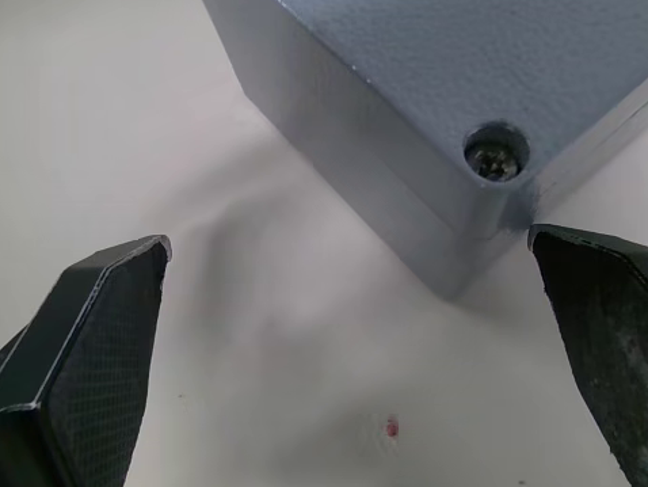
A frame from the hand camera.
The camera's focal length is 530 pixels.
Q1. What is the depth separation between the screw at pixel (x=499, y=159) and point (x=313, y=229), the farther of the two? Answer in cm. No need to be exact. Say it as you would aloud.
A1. Six centimetres.

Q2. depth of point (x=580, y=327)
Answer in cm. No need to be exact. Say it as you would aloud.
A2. Nine centimetres.

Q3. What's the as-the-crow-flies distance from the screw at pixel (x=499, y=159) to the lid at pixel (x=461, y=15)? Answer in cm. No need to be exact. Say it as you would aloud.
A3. Two centimetres.

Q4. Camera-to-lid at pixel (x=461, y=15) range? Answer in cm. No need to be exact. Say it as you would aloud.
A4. Seven centimetres.

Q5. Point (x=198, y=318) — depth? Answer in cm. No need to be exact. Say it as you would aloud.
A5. Twelve centimetres.

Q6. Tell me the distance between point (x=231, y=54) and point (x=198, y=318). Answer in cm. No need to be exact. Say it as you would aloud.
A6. Six centimetres.

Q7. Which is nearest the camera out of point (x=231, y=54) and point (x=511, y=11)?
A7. Point (x=511, y=11).

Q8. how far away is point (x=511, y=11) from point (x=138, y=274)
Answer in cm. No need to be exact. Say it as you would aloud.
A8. Seven centimetres.

